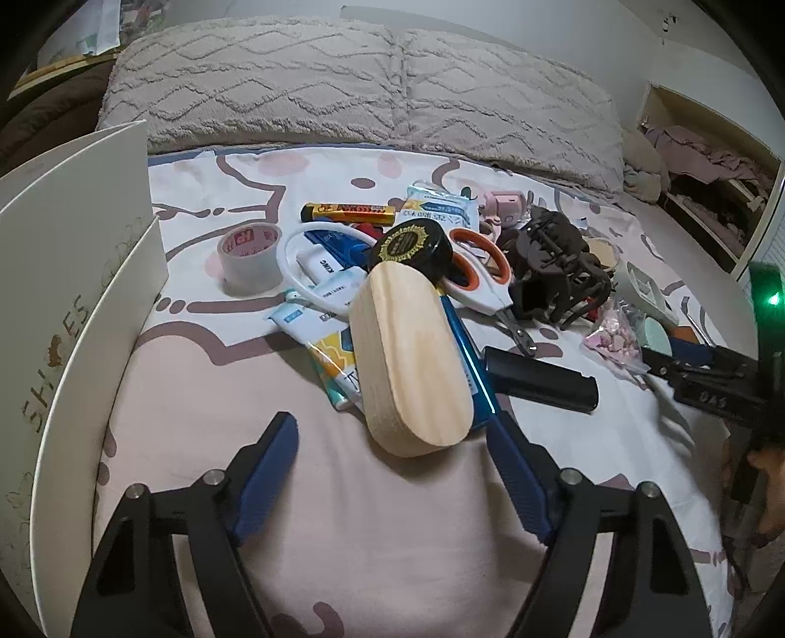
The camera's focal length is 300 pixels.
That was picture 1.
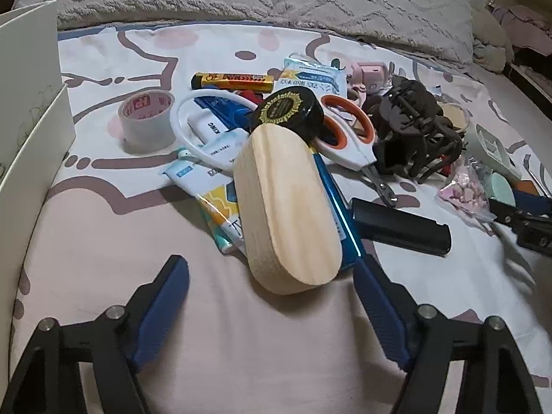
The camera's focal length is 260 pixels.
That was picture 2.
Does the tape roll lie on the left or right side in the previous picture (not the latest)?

Left

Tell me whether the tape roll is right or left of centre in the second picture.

Left

